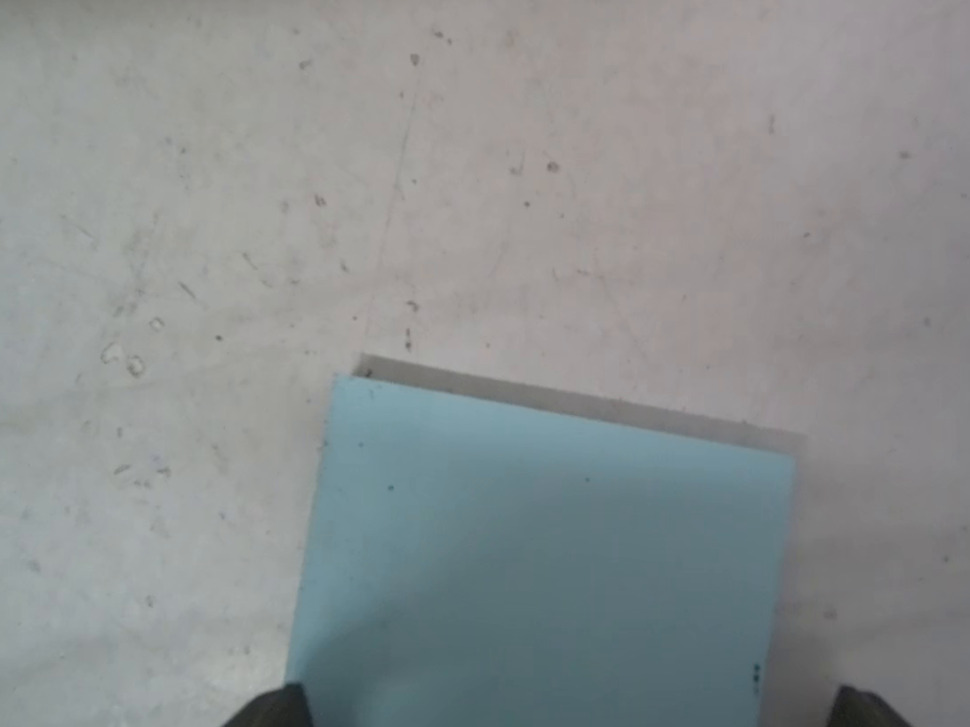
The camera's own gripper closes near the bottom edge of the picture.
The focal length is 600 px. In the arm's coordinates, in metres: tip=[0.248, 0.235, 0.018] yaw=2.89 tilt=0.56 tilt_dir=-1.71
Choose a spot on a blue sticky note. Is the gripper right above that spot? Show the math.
Blue sticky note: pixel (540, 582)
Where the gripper would land: (572, 718)
Offset right in the image ≈ -0.006 m
Offset up in the image ≈ 0.020 m
Image right, in the arm's axes = (cos(yaw), sin(yaw)) = (cos(2.89), sin(2.89)) = (-0.969, 0.249)
Image up, in the arm's axes = (-sin(yaw), cos(yaw)) = (-0.249, -0.969)
Move = offset right · image right + offset up · image up = -0.006 · (-0.969, 0.249) + 0.020 · (-0.249, -0.969) = (0.001, -0.021) m
Target = tip + move = (0.248, 0.235) + (0.001, -0.021) = (0.249, 0.214) m
Distance to move = √(0.001² + (-0.021)²) = 0.021 m
Lined up (within 0.02 m)? 0.021 ≥ 0.02, so no
